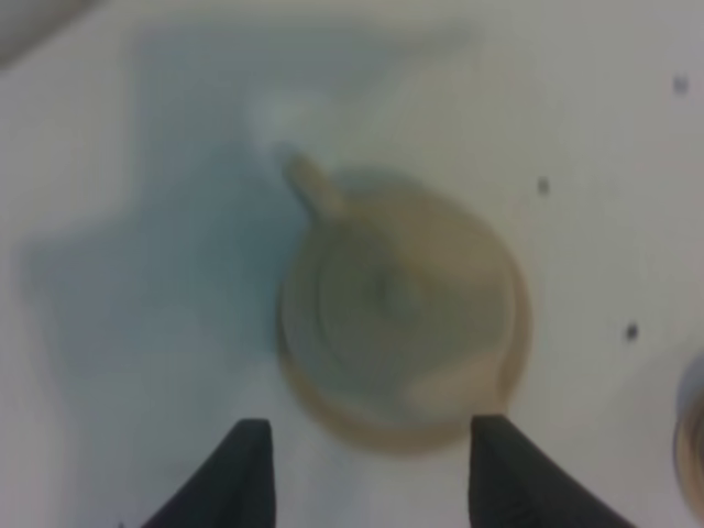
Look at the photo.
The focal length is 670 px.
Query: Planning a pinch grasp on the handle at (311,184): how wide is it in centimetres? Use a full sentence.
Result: A gripper closing on the handle at (311,184) needs an opening of about 1.5 cm.
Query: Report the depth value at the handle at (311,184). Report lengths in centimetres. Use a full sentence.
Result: The camera is separated from the handle at (311,184) by 30.8 cm.
